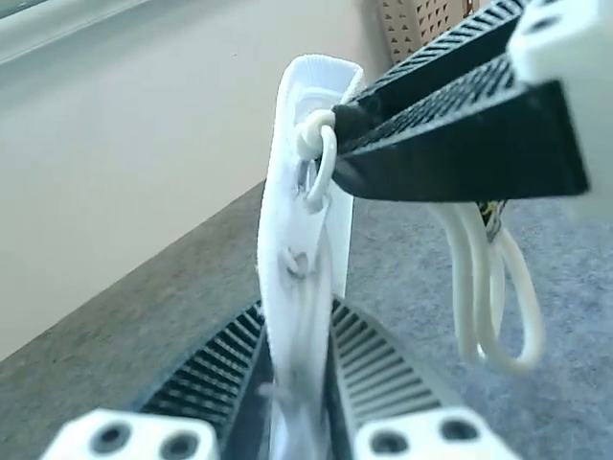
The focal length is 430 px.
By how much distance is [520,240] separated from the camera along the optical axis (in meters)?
0.34

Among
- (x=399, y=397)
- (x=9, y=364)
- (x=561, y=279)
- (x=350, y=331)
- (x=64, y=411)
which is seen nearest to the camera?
(x=399, y=397)

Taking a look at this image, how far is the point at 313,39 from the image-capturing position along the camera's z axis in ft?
1.96

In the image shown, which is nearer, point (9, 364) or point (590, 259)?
point (590, 259)

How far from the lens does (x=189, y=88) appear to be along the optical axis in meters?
0.51

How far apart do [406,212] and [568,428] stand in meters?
0.23

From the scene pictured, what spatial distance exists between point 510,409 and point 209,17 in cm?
49.6

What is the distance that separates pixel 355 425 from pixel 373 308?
0.836 feet

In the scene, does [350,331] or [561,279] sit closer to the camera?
[350,331]

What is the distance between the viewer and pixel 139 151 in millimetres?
489

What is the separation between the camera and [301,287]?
0.412 feet

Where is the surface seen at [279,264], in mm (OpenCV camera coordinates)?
(-8, 10, 126)

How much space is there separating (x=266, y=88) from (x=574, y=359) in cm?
46.3

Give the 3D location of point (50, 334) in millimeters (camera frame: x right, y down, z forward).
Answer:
(-265, 109, 452)

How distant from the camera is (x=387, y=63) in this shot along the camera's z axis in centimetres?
71.2

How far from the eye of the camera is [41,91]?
1.364 ft

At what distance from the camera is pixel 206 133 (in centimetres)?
53.4

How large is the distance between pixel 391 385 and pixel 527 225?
0.31 meters

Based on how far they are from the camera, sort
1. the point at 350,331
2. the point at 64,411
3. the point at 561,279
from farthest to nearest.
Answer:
the point at 64,411, the point at 561,279, the point at 350,331

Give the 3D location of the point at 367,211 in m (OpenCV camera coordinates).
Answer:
(0.063, -0.019, 0.443)

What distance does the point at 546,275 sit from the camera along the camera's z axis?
30.6cm

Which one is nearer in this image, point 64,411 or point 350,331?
point 350,331

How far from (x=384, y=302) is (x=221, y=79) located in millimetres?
352
